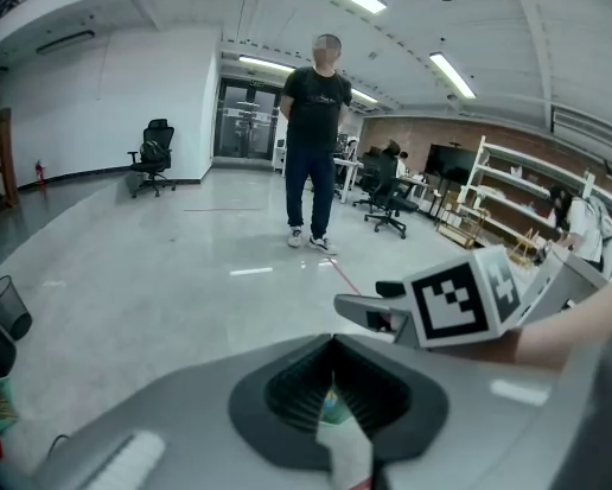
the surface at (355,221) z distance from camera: 2322 mm
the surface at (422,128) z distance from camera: 3426 mm
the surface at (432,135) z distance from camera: 3248 mm
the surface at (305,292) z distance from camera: 1048 mm
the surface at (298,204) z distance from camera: 1447 mm
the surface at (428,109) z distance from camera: 3129 mm
